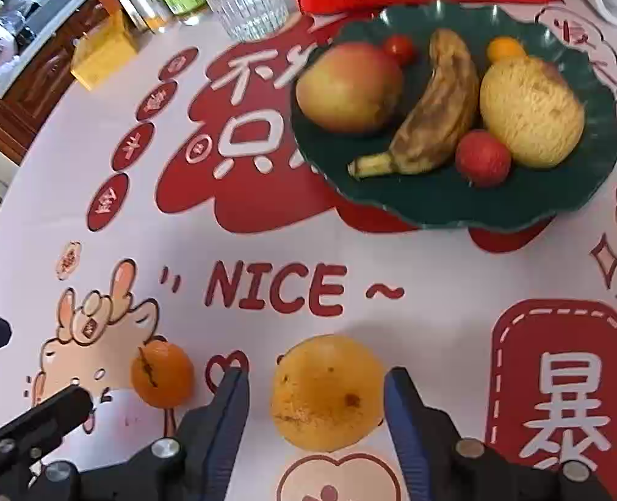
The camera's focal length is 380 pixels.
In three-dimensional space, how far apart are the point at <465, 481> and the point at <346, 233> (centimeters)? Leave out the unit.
17.3
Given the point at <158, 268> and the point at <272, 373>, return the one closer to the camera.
point at <272, 373>
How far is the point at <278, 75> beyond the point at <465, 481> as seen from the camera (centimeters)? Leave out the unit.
25.6
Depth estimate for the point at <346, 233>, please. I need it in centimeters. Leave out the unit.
22.7
